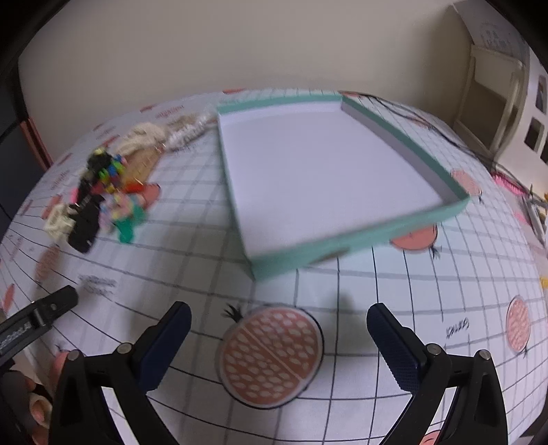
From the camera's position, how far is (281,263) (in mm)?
130

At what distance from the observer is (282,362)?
10.6 centimetres

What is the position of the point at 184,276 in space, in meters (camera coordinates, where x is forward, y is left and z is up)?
(0.148, 0.068, -0.040)

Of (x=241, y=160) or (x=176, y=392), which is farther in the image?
(x=241, y=160)

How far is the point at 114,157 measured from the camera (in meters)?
0.213

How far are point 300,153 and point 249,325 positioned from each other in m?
0.192

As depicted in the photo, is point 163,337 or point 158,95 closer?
point 163,337

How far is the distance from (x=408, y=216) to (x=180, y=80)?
68.7 cm

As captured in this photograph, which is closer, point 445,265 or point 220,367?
point 220,367

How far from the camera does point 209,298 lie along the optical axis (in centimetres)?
13.6

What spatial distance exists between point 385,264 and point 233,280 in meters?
0.114

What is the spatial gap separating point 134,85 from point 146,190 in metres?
0.633

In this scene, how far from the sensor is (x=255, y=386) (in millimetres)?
97

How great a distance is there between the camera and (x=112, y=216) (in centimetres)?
15.8

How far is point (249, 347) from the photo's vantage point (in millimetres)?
113

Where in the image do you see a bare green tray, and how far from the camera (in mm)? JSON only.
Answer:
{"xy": [370, 240], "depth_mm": 142}

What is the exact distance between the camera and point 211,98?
0.446m

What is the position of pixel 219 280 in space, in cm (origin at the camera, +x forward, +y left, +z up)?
(14.5, 3.9, -4.1)
